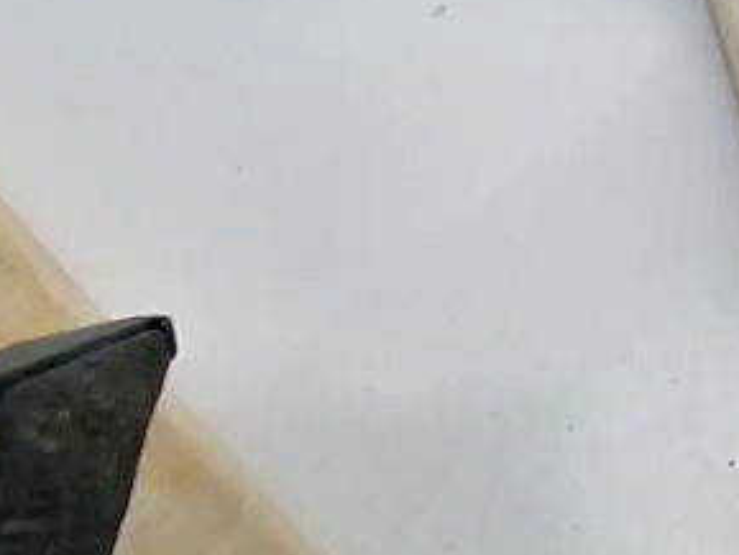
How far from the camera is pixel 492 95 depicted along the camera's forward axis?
0.165m

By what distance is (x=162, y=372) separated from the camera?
98 millimetres

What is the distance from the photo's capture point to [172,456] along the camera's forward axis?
0.128m

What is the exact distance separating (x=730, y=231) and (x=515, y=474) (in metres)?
0.069

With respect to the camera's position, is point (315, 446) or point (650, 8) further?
point (650, 8)

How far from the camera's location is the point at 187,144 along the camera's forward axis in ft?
0.519

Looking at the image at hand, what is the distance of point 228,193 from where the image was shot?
15.5 cm

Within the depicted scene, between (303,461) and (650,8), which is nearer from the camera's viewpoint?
(303,461)

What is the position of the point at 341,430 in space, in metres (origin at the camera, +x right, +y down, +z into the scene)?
(-0.005, 0.027, 0.139)

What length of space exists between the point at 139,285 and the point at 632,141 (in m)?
0.104

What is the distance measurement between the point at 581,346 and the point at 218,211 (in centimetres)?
7.5

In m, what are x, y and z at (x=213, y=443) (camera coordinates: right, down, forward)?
(-0.026, 0.028, 0.132)

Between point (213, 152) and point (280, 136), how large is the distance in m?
0.013

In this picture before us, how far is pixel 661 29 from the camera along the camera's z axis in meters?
0.173

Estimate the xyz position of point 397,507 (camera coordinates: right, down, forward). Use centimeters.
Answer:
(0.5, 4.0, 13.5)

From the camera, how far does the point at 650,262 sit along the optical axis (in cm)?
15.2

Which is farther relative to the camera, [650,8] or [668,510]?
[650,8]

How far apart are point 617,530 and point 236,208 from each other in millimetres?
93

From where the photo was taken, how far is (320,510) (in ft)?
0.440

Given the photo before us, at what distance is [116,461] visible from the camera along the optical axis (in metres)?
0.089

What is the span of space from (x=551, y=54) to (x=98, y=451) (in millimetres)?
128
